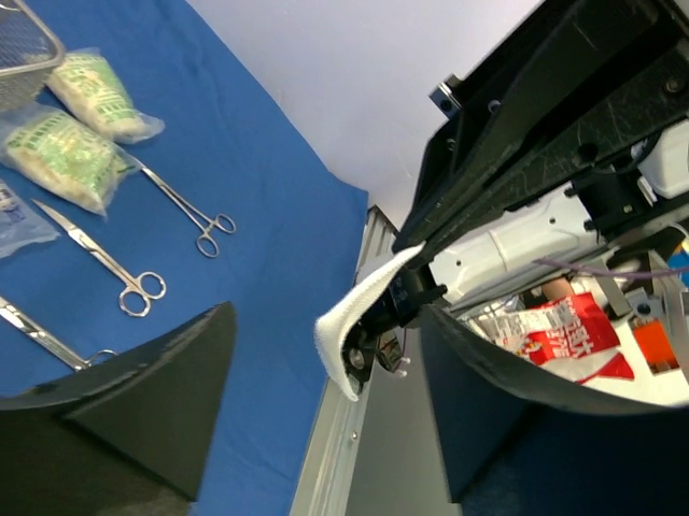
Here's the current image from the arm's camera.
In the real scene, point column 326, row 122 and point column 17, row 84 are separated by 52 cm, point to point.
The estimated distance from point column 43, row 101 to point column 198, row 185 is 17 cm.
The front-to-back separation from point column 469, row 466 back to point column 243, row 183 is 49 cm.
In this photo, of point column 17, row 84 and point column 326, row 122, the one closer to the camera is point column 17, row 84.
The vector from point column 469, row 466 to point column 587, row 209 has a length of 47 cm.
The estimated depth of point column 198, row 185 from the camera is 52 cm.
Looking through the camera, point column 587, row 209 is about 48 cm away.
